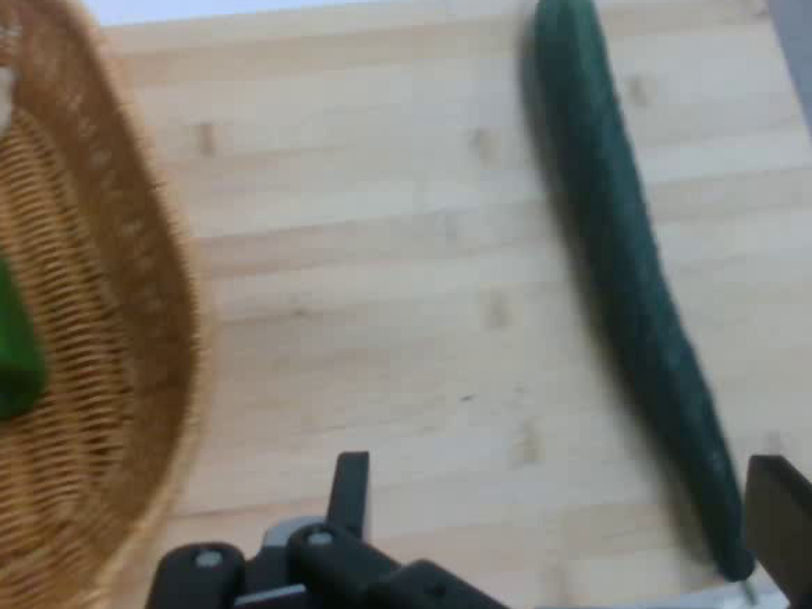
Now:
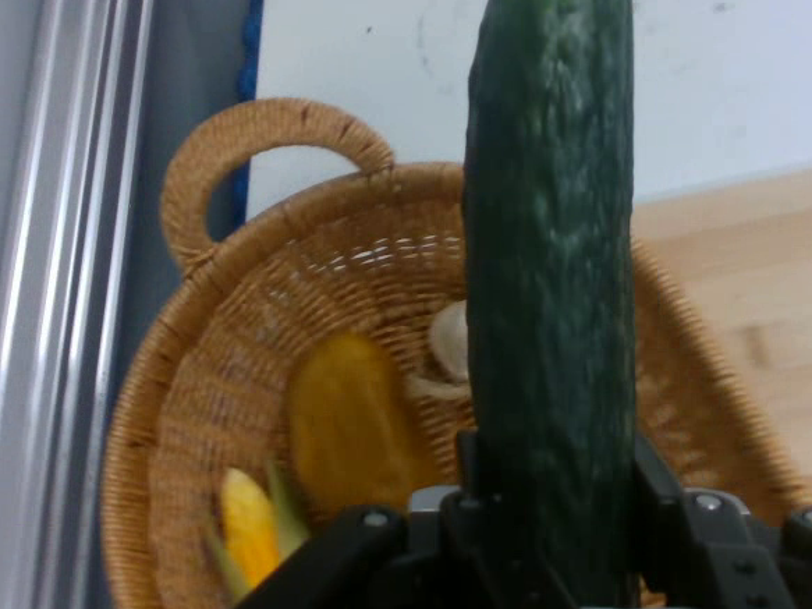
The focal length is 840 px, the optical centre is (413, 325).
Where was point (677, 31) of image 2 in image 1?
out of view
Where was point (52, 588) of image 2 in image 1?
out of view
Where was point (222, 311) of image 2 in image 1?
out of view
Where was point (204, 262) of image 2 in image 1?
out of view
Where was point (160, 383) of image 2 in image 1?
out of view
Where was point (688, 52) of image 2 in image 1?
out of view
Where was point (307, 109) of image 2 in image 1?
out of view
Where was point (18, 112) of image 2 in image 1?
out of view
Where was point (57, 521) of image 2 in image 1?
out of view
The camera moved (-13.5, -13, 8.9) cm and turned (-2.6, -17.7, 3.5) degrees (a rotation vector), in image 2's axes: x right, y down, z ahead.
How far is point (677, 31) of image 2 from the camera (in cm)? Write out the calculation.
Same point in image 1: out of view, so can't triangulate
Estimated depth ~ 44.1 cm
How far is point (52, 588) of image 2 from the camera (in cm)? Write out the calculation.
Same point in image 1: out of view, so can't triangulate
Estimated depth ~ 44.7 cm
